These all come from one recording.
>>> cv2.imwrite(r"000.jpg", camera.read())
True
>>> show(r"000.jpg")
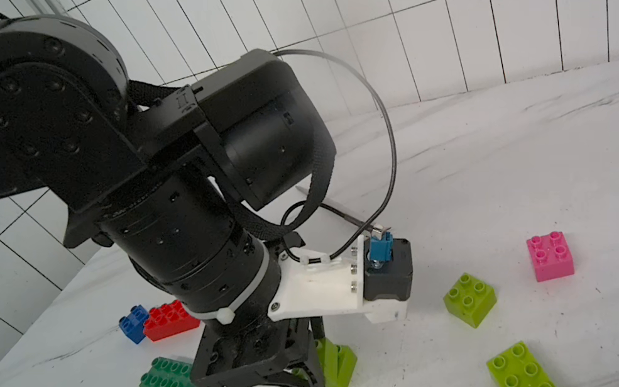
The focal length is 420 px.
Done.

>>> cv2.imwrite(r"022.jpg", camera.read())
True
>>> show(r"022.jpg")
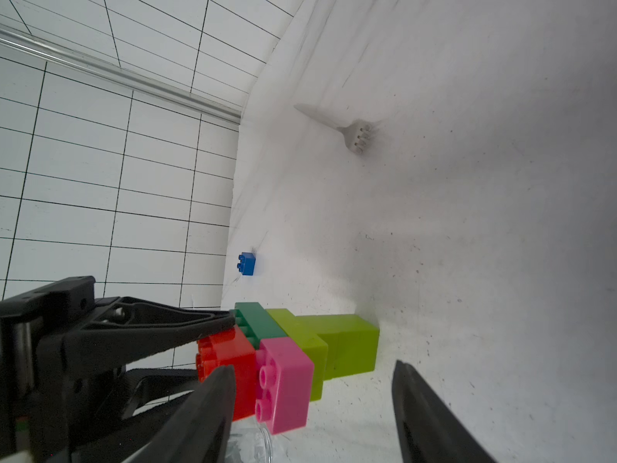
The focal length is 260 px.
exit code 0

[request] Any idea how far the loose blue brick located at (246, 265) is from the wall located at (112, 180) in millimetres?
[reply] Around 445 millimetres
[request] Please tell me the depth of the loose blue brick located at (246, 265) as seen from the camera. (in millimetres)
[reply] Around 465 millimetres
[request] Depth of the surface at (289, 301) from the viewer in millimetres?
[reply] Around 340 millimetres
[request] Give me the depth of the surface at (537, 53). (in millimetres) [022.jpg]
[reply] Around 128 millimetres
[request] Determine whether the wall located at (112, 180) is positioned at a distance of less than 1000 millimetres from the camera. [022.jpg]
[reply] Yes
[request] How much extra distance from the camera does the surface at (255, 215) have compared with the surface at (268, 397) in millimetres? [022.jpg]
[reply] Around 373 millimetres
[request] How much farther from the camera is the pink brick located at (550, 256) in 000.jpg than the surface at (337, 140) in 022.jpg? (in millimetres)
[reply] 45 millimetres
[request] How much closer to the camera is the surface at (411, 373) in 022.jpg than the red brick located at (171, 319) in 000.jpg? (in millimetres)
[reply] 435 millimetres
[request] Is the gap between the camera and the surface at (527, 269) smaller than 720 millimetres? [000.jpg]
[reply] Yes
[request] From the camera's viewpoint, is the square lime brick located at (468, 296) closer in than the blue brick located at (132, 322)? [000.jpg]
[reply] Yes
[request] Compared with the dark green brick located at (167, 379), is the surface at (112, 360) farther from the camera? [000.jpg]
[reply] Yes
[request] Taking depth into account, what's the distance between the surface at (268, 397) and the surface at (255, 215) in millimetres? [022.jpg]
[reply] Around 398 millimetres
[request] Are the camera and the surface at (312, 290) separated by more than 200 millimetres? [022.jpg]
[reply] Yes
